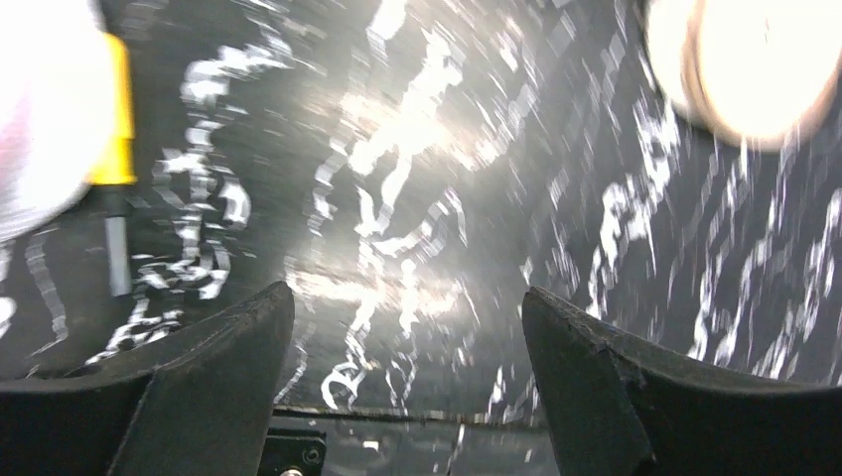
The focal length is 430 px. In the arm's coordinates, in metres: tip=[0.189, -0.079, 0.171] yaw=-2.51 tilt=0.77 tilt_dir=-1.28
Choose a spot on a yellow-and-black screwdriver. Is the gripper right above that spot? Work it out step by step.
Yellow-and-black screwdriver: at (112, 174)
Spot straight below the gripper: (339, 232)
Error right in the image ≈ -0.130 m
Error up in the image ≈ 0.041 m
Image right, in the arm's axes = (cos(yaw), sin(yaw)) = (cos(-2.51), sin(-2.51)) = (-0.807, -0.590)
Image up, in the arm's axes = (-sin(yaw), cos(yaw)) = (0.590, -0.807)
Move = error right · image right + error up · image up = -0.130 · (-0.807, -0.590) + 0.041 · (0.590, -0.807) = (0.129, 0.044) m
Target = tip + move = (0.189, -0.079) + (0.129, 0.044) = (0.318, -0.035) m
Distance to move = √(0.129² + 0.044²) = 0.136 m
Lined up (within 0.02 m)? 0.136 ≥ 0.02, so no
